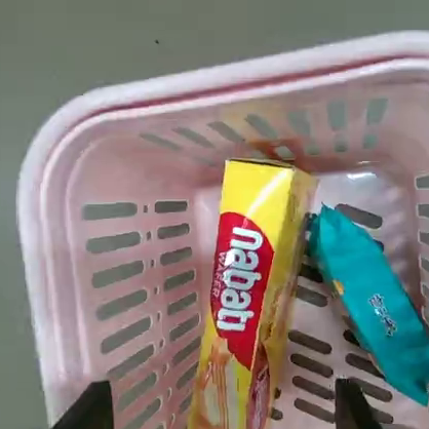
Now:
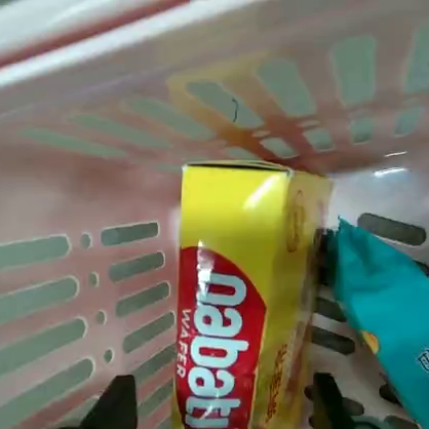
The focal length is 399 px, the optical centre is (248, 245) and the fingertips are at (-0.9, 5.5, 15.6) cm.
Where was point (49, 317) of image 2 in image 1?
[125, 256]
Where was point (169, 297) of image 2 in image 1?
[192, 256]
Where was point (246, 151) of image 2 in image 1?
[261, 153]
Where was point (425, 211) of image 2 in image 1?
[381, 204]
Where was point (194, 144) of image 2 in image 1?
[230, 148]
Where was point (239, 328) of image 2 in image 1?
[256, 265]
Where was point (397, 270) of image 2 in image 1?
[359, 240]
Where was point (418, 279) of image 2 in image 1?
[372, 247]
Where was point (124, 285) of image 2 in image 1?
[166, 243]
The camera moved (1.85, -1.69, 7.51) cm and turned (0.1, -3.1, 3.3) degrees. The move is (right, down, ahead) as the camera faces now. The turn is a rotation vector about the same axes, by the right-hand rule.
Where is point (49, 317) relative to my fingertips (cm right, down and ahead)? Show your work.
Match in image 1: (125, 256)
Lens distortion: small
Corrected for the turn = (125, 256) rotated by (-0.1, 3.1, -3.3) degrees = (149, 263)
Disparity in x = 149 - 49 = 100 px
Pixels from centre = 149 - 248 = -99 px
Depth = (focal length · move right - pixels from centre · move ahead) / disparity = (399 · 1.85 - (-99) · 7.51) / 100 = (738.15 - (-743.49)) / 100 = 1481.64 / 100 = 14.8 cm
Right of the camera = (x - centre x) · depth / focal length = (49 - 248) · 14.8 / 399 = -7.4 cm
Down from the camera = (y - centre y) · depth / focal length = (317 - 245) · 14.8 / 399 = 2.7 cm
Offset = (right, down, depth) - fingertips = (-7.4, 2.7, 14.8) - (-0.9, 5.5, 15.6) = (-6.5, -2.8, -0.8) cm
Between the fingers? no
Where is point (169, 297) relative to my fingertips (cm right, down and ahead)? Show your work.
Match in image 1: (192, 256)
Lens distortion: small
Corrected for the turn = (192, 256) rotated by (-0.1, 3.1, -3.3) degrees = (215, 259)
Disparity in x = 215 - 169 = 46 px
Pixels from centre = 215 - 248 = -33 px
Depth = (focal length · move right - pixels from centre · move ahead) / disparity = (399 · 1.85 - (-33) · 7.51) / 46 = (738.15 - (-247.83)) / 46 = 985.98 / 46 = 21.4 cm
Right of the camera = (x - centre x) · depth / focal length = (169 - 248) · 21.4 / 399 = -4.2 cm
Down from the camera = (y - centre y) · depth / focal length = (297 - 245) · 21.4 / 399 = 2.8 cm
Offset = (right, down, depth) - fingertips = (-4.2, 2.8, 21.4) - (-0.9, 5.5, 15.6) = (-3.3, -2.7, 5.8) cm
Between the fingers? no
